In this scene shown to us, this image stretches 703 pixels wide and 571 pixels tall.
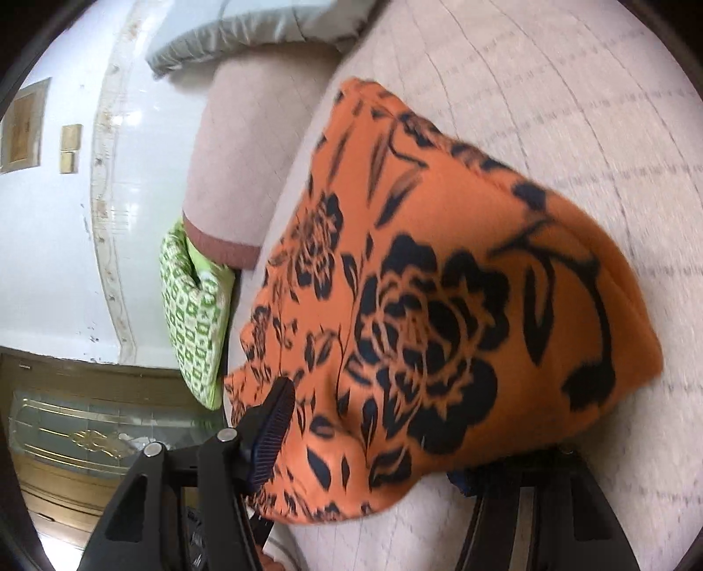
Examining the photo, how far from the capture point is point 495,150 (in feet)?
0.290

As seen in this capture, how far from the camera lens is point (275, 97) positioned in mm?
331

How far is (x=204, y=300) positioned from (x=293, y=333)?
0.428 m

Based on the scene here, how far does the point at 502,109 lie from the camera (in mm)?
84

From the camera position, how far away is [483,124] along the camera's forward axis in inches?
3.70

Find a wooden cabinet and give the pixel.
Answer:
(88, 439)

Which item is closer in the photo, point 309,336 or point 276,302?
point 309,336

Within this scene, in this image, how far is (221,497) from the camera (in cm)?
4.9

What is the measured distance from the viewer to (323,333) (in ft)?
0.536

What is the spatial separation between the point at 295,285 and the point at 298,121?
337 mm

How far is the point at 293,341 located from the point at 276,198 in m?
0.356

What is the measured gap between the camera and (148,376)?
103.0 centimetres

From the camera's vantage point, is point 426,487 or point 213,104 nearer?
point 426,487

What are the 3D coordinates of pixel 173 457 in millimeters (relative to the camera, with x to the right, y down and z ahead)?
(-60, 50, 65)

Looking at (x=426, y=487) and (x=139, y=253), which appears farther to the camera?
(x=139, y=253)

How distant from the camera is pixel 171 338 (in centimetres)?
67.8

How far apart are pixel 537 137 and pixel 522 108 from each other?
2.0 cm

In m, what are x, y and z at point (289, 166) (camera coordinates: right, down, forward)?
(-0.115, -0.251, 0.425)
